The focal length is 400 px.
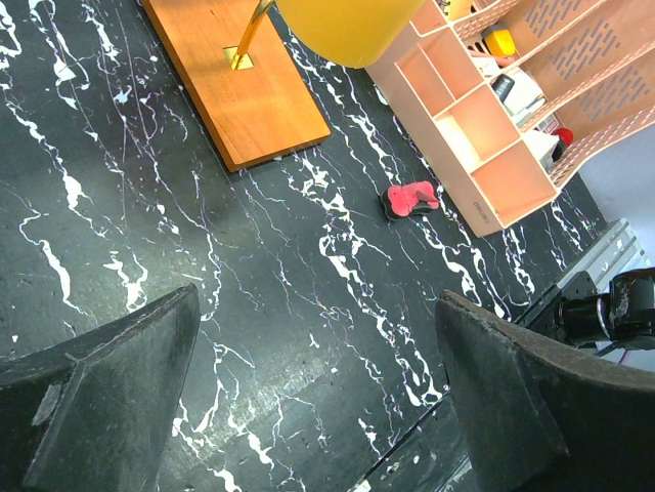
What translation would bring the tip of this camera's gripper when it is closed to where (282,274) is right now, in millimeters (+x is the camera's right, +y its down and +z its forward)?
(-34, 5, 238)

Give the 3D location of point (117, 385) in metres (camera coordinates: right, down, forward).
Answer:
(-0.046, 0.031, 0.090)

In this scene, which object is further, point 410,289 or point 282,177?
point 410,289

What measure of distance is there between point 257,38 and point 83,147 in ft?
0.686

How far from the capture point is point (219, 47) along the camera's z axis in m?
0.396

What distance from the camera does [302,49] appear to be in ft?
1.553

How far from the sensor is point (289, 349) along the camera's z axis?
0.370m

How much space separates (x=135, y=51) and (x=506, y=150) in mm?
418

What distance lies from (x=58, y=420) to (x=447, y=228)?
0.487 metres

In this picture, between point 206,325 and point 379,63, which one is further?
point 379,63

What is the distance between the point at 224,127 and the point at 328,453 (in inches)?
12.37

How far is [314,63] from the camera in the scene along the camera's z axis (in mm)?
477

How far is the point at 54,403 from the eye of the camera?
69mm

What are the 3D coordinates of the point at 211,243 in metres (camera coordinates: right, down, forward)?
(-0.098, -0.005, 0.362)

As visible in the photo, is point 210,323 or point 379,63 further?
point 379,63

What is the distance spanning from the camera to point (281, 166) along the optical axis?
0.418 meters

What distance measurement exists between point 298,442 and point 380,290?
6.76 inches

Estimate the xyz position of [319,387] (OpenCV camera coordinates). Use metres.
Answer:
(0.000, 0.130, 0.374)

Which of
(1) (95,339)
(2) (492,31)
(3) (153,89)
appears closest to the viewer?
(1) (95,339)

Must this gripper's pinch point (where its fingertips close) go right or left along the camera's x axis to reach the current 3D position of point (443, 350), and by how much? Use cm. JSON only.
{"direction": "right", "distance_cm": 4.4}

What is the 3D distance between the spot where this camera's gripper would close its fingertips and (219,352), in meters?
0.220

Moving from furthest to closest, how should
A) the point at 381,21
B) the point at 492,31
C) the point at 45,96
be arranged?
the point at 492,31 > the point at 45,96 > the point at 381,21

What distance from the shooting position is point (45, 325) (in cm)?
29.0

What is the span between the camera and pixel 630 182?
2.238 ft

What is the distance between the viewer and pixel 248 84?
15.76 inches

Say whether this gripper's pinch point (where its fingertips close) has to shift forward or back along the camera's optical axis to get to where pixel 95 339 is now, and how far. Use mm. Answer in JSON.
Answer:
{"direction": "back", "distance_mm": 56}

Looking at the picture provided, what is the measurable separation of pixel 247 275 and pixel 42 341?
0.163 m
